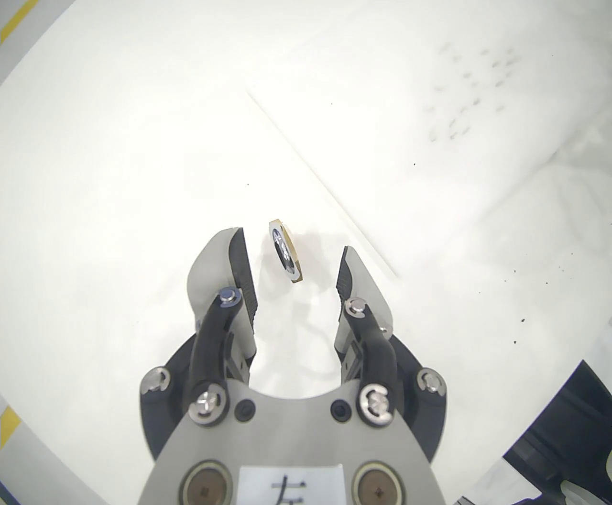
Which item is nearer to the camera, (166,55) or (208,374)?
(208,374)

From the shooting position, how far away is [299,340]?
0.188m

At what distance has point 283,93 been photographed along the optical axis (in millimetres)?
181

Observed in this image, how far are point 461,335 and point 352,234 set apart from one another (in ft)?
0.425

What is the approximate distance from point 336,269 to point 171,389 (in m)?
0.141

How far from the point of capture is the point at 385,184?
7.26 inches

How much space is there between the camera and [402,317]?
0.619ft

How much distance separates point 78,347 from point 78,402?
5.3cm

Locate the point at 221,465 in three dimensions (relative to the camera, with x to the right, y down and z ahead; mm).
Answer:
(-17, 47, 48)

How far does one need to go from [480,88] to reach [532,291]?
7.27 inches

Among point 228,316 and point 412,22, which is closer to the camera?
point 228,316

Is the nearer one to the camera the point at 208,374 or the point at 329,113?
the point at 208,374

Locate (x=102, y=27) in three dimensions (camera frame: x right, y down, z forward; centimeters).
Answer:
(-17.4, -20.1, 17.8)

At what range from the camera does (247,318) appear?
88 mm

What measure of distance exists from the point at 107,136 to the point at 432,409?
271 mm

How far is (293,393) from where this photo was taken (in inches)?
7.47

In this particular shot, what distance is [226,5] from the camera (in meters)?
0.179

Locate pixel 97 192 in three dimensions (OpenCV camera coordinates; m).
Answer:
(-0.167, -0.050, 0.182)

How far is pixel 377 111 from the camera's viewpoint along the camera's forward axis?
0.183 metres

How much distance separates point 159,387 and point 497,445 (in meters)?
0.302

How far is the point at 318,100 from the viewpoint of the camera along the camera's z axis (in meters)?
0.182
